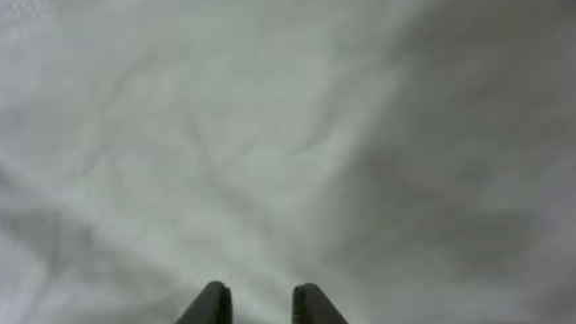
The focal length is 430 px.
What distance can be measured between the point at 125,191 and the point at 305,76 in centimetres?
12.6

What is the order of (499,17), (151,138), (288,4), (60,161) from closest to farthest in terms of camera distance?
(499,17), (288,4), (151,138), (60,161)

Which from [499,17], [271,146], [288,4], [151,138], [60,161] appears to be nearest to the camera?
[499,17]

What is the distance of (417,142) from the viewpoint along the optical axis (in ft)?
0.548

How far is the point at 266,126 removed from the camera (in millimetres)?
188

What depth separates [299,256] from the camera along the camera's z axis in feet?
0.678

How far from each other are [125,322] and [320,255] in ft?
0.510

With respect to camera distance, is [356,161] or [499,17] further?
[356,161]

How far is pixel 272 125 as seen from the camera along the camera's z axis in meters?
0.187

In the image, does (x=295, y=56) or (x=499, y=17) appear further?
(x=295, y=56)

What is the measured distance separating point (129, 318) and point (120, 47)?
0.174 m

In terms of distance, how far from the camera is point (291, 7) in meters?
0.165

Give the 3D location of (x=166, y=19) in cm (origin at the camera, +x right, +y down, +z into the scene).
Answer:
(-5.4, -6.4, 18.7)

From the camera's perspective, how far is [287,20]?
0.551 ft

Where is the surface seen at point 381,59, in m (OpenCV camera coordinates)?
(0.034, -0.038, 0.161)

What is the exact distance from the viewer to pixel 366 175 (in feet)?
0.589

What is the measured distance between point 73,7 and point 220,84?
8.8 centimetres

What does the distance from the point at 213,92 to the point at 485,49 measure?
0.109 metres

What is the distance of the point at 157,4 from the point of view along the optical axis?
0.610ft

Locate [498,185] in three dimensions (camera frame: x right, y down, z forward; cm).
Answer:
(7.7, 0.8, 16.2)

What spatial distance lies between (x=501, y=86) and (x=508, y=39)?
0.052ft

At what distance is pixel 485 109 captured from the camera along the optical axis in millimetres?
154

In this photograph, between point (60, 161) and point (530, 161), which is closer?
point (530, 161)
